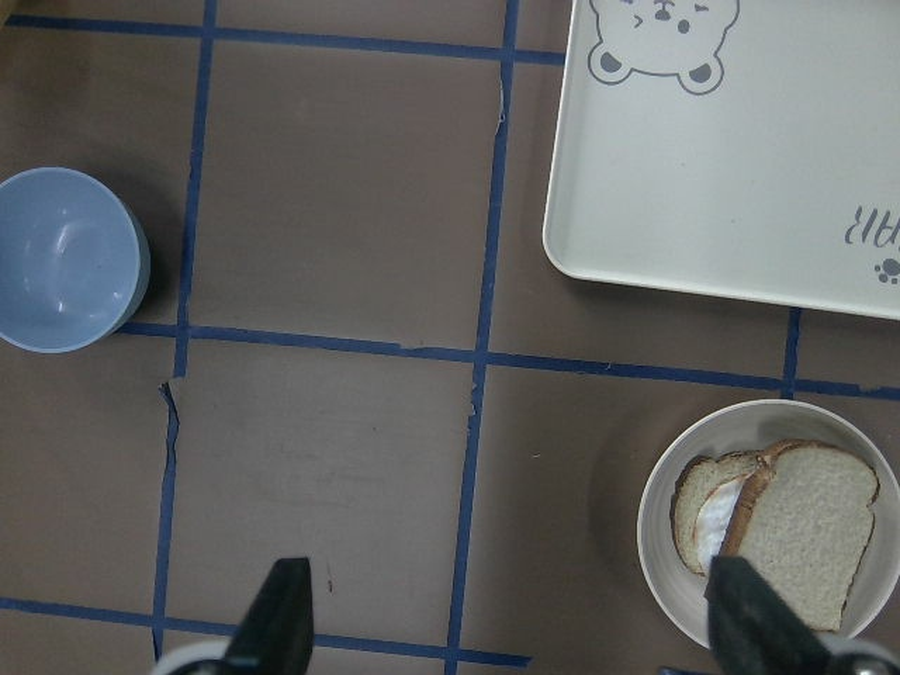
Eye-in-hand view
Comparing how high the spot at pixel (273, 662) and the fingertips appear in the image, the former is lower.
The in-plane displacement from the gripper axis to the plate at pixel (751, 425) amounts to 0.21 m right and 0.05 m down.
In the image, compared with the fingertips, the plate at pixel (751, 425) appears higher.
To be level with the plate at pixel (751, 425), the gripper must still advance 0.34 m.
